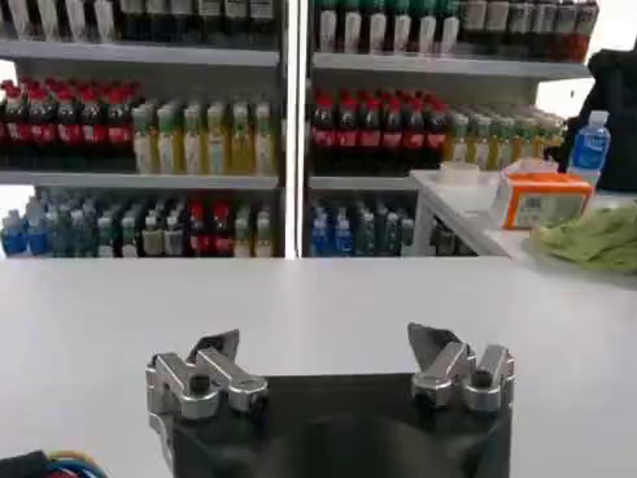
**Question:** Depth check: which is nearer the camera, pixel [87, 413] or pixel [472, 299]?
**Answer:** pixel [87, 413]

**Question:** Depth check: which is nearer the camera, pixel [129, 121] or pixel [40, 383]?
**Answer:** pixel [40, 383]

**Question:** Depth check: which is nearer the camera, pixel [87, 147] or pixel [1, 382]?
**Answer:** pixel [1, 382]

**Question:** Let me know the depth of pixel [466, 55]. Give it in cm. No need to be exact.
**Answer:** 133

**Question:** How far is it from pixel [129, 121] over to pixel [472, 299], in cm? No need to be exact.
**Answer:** 114

